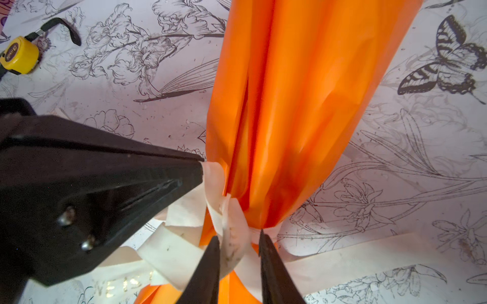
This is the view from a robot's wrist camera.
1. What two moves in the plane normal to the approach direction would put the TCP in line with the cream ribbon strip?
Right 4.4 inches; down 2.7 inches.
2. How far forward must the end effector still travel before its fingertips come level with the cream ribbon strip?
1.3 inches.
